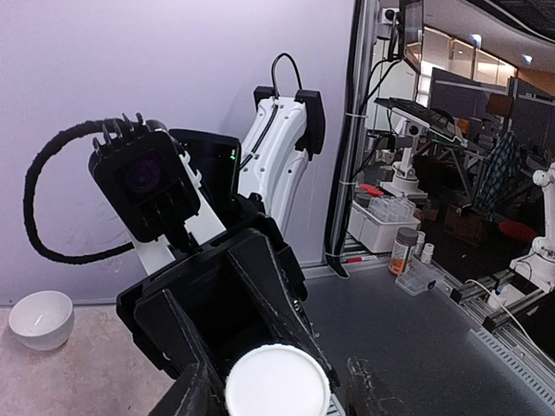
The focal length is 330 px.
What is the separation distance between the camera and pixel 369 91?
2.037 feet

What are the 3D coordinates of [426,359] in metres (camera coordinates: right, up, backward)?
(0.261, -0.262, -0.487)

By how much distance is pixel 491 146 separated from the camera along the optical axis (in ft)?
9.895

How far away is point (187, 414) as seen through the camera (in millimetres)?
62

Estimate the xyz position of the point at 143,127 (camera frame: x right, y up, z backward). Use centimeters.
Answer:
(-5.1, 3.1, -11.5)

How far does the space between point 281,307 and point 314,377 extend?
0.045 metres

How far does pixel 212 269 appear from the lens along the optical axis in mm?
153

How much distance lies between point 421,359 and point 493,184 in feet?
8.888

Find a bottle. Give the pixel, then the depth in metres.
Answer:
(277, 390), 0.075 metres

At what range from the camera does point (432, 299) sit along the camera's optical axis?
652 millimetres

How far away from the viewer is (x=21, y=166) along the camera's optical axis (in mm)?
474

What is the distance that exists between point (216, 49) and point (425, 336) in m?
0.650

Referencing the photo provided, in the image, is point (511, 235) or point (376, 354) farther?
point (511, 235)

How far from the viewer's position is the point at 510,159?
237.1cm

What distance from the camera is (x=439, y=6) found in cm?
333.3

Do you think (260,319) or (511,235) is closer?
(260,319)

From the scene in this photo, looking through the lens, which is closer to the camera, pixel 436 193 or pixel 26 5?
pixel 26 5

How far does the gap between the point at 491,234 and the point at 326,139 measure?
2.828 meters

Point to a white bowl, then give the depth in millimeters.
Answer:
[42, 317], 438 millimeters
